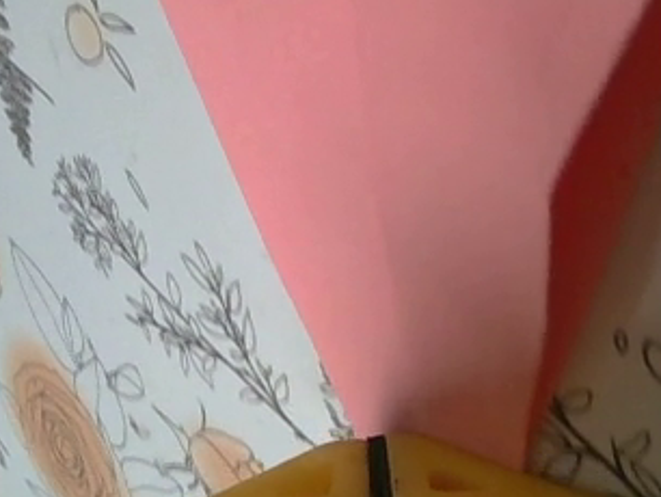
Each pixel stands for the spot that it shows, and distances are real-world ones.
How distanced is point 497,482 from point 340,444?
0.02m

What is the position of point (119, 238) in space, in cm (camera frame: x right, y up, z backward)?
(-3.0, 0.2, -12.4)

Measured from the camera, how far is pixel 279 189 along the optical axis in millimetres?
90

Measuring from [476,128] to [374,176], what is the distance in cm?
1.3

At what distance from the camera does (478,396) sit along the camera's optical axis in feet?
0.27

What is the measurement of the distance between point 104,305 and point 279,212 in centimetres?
5.5

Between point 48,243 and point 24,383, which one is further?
point 24,383

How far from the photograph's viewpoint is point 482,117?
0.07 m

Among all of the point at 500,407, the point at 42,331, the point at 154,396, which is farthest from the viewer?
the point at 42,331

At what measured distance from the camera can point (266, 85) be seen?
3.33 inches

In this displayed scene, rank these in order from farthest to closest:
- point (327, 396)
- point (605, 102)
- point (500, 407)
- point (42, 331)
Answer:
point (42, 331) → point (327, 396) → point (500, 407) → point (605, 102)

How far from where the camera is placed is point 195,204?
0.350 ft

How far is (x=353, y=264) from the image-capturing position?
0.282 feet

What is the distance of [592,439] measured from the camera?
7.5 cm

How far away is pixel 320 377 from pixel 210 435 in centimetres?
3.1

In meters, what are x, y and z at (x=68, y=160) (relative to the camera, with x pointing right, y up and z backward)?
(-0.039, 0.013, -0.127)

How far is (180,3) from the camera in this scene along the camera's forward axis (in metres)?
0.09

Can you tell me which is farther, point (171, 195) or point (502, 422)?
point (171, 195)

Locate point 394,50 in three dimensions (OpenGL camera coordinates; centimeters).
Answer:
(0.6, 1.7, -7.1)

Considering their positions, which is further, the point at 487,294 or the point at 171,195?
the point at 171,195

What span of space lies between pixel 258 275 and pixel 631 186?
0.05 metres

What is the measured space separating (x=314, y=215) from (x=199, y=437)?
5.4 cm

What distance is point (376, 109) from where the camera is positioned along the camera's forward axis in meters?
0.07
